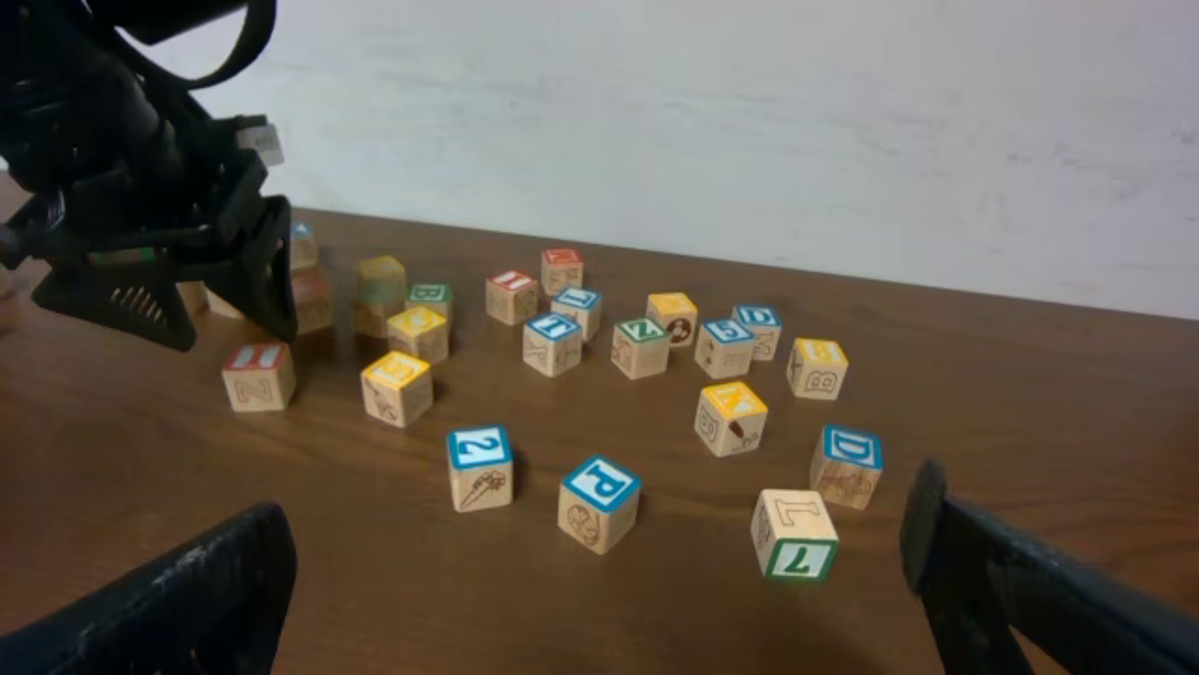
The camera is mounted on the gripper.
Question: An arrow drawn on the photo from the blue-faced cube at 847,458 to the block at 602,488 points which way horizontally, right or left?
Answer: left

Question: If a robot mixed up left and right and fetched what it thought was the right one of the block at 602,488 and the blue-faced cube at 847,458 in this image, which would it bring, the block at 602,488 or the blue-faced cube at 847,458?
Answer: the block

